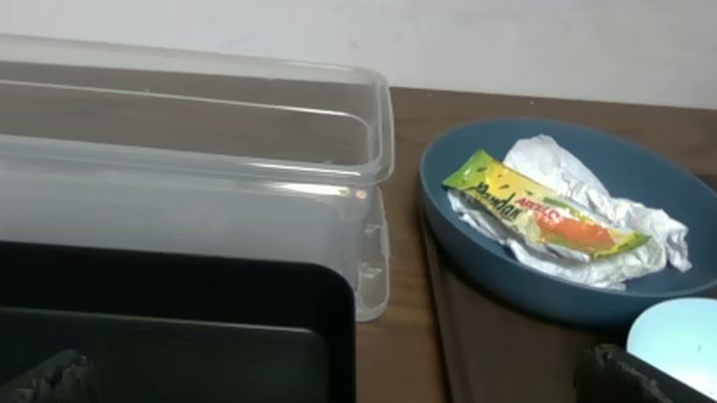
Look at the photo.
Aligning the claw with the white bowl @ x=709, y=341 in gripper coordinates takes 19.4 cm to the right and 13.1 cm down.
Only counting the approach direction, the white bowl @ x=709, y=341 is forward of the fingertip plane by 15.2 cm.
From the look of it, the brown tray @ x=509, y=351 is 31.4 cm from the camera.
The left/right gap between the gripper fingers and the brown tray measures 9.8 cm to the right.
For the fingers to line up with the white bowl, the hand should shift 19.4 cm to the right.
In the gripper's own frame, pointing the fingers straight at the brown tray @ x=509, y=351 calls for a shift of 9.8 cm to the right and 15.3 cm down.
